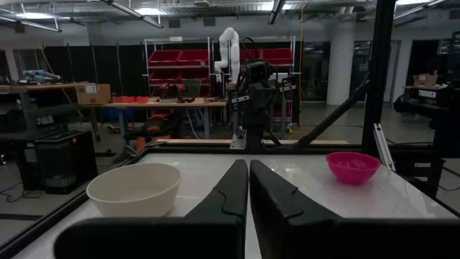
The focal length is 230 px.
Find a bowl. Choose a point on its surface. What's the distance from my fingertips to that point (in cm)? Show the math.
Where the fingertips would meet: at (253, 172), depth ≈ 11.0 cm
Bowl: at (133, 191), depth ≈ 50.1 cm
Ahead = object depth - fingertip depth = 50.1 - 11.0 = 39.1 cm
Right of the fingertips ≈ -22.3 cm
Down from the fingertips ≈ 11.0 cm
Total distance = sqrt(ahead^2 + right^2 + down^2) = sqrt(39.1^2 + (-22.3)^2 + 11.0^2) = 46.3 cm
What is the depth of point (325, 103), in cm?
506.1
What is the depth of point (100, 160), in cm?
301.8
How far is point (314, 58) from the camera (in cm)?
465.3
